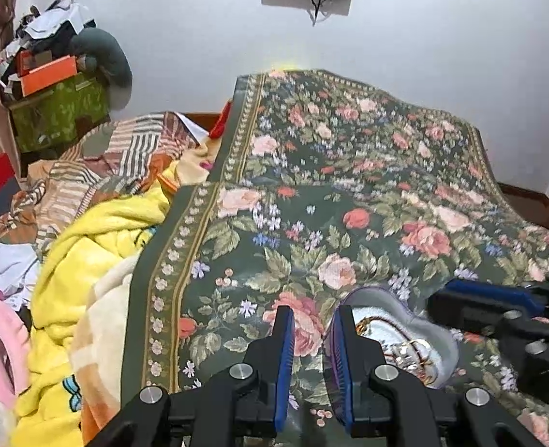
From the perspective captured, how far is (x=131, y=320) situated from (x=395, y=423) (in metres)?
0.246

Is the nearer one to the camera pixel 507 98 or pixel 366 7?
pixel 366 7

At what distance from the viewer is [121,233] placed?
365 mm

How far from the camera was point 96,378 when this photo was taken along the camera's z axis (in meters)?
0.205

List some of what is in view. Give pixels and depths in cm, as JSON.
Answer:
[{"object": "blanket", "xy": [75, 268], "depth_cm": 30.8}]

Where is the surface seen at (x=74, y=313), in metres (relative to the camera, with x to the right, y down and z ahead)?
(-0.224, 0.092, 0.261)

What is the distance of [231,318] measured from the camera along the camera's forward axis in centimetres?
22.2

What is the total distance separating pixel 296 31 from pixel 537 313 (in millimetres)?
1514

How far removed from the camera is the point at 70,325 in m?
0.257

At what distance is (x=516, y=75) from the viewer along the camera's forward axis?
1171 millimetres

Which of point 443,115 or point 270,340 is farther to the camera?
point 443,115

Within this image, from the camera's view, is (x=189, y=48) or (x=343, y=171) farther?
(x=189, y=48)

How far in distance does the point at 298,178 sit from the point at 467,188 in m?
0.447

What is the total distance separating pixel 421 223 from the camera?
30.5 cm

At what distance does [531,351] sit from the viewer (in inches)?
2.56

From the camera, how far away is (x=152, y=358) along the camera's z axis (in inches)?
8.49

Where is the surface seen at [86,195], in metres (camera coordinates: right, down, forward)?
(-0.450, -0.070, 0.605)

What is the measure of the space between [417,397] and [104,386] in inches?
10.10
